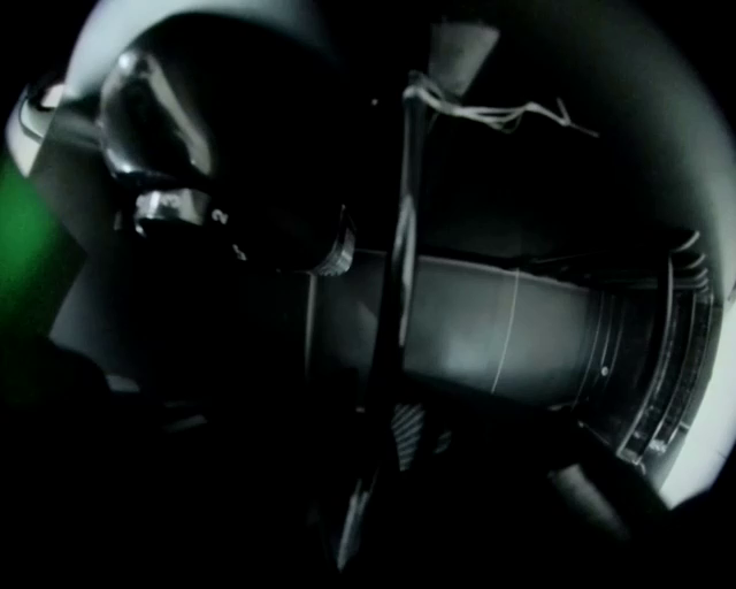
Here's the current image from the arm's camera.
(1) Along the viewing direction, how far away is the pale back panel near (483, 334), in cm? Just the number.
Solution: 21.0
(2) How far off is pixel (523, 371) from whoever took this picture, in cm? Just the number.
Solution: 20.5
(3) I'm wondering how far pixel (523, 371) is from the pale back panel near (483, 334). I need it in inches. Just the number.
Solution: 4.4
